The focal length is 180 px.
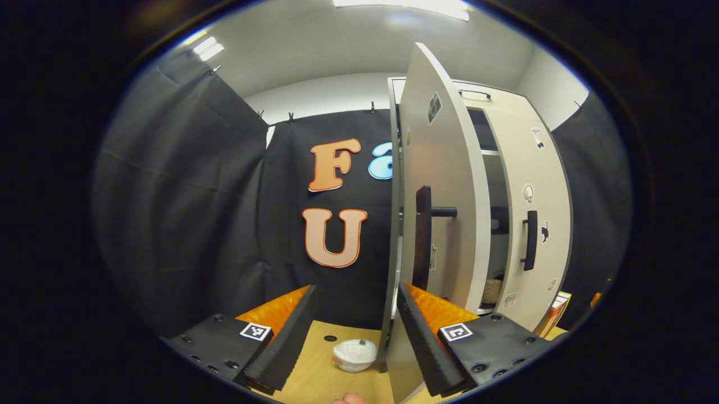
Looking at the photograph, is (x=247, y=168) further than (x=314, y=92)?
No

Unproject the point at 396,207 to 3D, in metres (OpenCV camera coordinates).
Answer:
(0.090, 0.010, 0.417)

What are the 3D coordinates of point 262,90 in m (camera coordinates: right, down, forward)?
(-1.291, -1.734, 1.694)

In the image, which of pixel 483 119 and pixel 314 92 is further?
pixel 314 92

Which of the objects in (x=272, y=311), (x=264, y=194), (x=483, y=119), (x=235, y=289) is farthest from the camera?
(x=264, y=194)

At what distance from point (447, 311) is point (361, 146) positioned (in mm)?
1040

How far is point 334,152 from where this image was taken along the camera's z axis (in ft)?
3.38

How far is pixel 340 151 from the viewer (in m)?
1.03

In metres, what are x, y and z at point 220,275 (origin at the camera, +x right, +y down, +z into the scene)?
(-0.636, 0.374, 0.583)

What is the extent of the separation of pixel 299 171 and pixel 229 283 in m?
0.82

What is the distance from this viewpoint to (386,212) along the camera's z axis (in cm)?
91.0

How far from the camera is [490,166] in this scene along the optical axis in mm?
438

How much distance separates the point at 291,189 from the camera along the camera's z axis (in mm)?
1030

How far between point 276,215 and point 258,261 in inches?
12.67

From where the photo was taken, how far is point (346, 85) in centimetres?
144.2

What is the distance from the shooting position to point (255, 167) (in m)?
0.92

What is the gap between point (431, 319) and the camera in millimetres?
81

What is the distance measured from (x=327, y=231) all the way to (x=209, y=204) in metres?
0.62

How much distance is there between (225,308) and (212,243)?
1.226ft

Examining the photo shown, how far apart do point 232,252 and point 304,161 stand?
72.4 centimetres

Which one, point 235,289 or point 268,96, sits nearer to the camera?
point 235,289

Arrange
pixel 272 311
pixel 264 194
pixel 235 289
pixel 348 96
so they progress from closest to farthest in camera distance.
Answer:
pixel 272 311 < pixel 235 289 < pixel 264 194 < pixel 348 96

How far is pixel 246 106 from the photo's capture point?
747 mm
